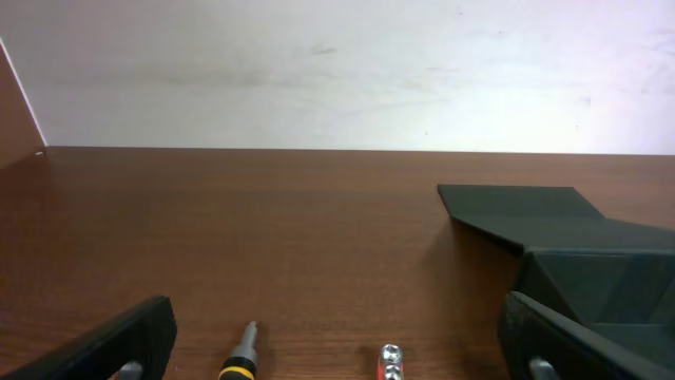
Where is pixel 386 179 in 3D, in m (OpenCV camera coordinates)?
(0.075, -0.017, 0.541)

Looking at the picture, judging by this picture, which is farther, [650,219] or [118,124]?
[118,124]

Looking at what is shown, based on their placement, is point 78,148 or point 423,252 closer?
point 423,252

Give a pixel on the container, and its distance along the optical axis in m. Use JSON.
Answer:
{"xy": [596, 259], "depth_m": 0.262}

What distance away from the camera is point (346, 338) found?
0.957 feet

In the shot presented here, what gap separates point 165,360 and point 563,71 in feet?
2.236

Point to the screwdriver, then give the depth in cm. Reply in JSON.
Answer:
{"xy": [240, 357], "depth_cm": 24.5}

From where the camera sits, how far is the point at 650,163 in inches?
23.80

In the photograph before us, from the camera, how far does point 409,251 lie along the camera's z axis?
393 mm

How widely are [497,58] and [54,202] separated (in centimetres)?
70.3

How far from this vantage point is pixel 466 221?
1.413 feet

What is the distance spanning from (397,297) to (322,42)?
1.361 feet

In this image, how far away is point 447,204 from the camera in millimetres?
477

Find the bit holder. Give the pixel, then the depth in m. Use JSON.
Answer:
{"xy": [389, 361], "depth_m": 0.245}

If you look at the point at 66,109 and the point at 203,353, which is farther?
the point at 66,109

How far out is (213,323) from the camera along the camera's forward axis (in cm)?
30.2

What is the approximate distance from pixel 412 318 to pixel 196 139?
20.01 inches

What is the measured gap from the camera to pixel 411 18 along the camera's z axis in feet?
1.748

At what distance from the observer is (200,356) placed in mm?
273

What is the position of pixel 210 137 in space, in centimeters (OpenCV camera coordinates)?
(-23.7, -9.8, 63.2)
